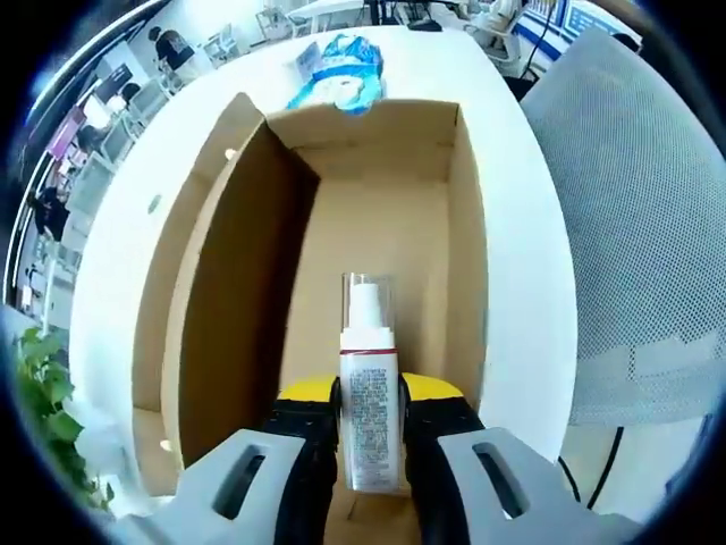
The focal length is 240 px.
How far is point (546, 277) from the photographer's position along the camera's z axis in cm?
17.5

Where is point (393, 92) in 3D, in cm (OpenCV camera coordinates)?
(3.1, -25.7, 27.7)

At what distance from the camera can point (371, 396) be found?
9.8cm

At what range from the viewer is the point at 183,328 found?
0.331ft

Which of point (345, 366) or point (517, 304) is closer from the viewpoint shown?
point (345, 366)

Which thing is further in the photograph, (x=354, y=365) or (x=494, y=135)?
(x=494, y=135)

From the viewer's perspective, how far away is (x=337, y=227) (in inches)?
8.25

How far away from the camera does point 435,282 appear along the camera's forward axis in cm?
18.5

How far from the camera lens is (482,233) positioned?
10.0 cm

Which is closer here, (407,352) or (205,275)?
(205,275)

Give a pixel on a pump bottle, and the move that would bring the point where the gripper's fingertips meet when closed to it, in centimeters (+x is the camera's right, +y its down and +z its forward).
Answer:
(370, 397), offset (0.2, 0.7, -2.7)

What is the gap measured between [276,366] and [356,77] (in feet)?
1.167

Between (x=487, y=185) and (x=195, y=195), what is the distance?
33.3cm

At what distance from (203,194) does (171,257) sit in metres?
0.087

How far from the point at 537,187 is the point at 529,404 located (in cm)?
21.6

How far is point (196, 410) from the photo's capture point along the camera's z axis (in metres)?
0.098

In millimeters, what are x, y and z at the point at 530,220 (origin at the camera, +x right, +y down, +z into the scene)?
(155, -48, 193)

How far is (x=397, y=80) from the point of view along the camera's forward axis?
0.291 m
